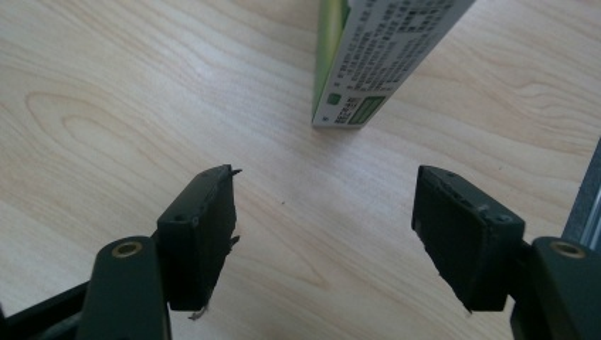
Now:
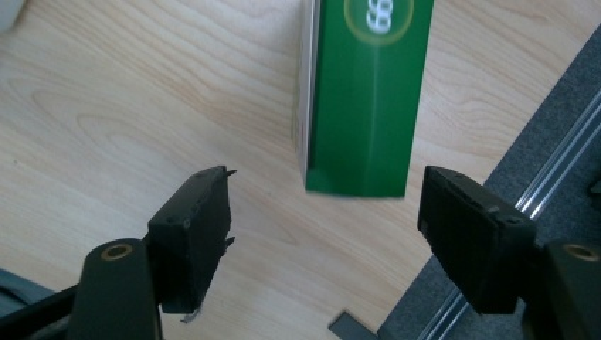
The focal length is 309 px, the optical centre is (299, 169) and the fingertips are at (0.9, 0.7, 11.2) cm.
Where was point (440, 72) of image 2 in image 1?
[487, 52]
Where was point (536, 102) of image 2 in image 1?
out of view
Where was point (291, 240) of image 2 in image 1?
[314, 276]
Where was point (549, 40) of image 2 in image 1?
out of view
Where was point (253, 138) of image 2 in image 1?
[262, 126]
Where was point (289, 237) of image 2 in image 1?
[312, 271]
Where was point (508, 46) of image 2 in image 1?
[558, 24]
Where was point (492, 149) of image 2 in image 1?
[576, 143]
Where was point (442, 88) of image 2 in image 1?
[496, 70]
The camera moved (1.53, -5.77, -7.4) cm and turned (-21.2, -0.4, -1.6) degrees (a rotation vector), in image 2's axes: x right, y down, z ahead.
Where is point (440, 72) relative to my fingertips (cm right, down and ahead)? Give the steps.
Same point in image 1: (487, 52)
Lens distortion: small
Without the rotation = (487, 52) rotated by (21.2, 0.4, 1.6) degrees = (544, -102)
Shift in y = -102 - 72 = -174 px
Pixels from centre = -102 - 169 = -271 px
Depth = (focal length * move down - pixels from centre * move ahead) / shift = (309 * (-5.77) - (-271) * (-7.4)) / (-174) = (-1782.93 - 2005.4) / (-174) = -3788.33 / (-174) = 21.8 cm
Right of the camera = (x - centre x) * depth / focal length = (440 - 299) * 21.8 / 309 = 9.9 cm
Down from the camera = (y - centre y) * depth / focal length = (72 - 169) * 21.8 / 309 = -6.8 cm
From the fingertips = (right, down, depth) - fingertips = (9.9, -6.8, 21.8) - (0.9, 0.7, 11.2) = (9.0, -7.5, 10.6) cm
Between the fingers? no
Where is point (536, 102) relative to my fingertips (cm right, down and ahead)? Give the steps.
Same point in image 1: out of view, so can't triangulate
Estimated depth ≈ 22.7 cm
Right of the camera ≈ 17.6 cm
Down from the camera ≈ -5.0 cm
From the fingertips = (right, down, depth) - fingertips = (17.6, -5.0, 22.7) - (0.9, 0.7, 11.2) = (16.7, -5.7, 11.5) cm
Between the fingers? no
